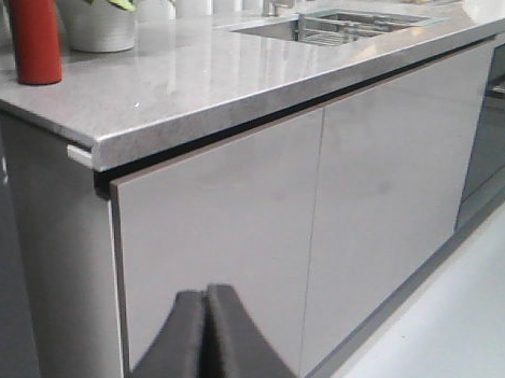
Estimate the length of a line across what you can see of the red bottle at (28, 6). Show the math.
Actual span ≈ 7.0 cm
Endpoints: (7, 9), (54, 3)
Span in pixels = √((54 − 7)² + (9 − 3)²) = 47 px
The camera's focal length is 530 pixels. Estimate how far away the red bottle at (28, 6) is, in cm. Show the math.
Distance = focal length × actual span / span in pixels = 530 × 7.0 / 47 = 78.9 cm
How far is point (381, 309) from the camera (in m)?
1.713
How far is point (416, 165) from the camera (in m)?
1.486
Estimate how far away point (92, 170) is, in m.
0.687
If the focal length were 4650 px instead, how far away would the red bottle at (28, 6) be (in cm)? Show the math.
Distance = focal length × actual span / span in pixels = 4650 × 7.0 / 47 = 692.6 cm
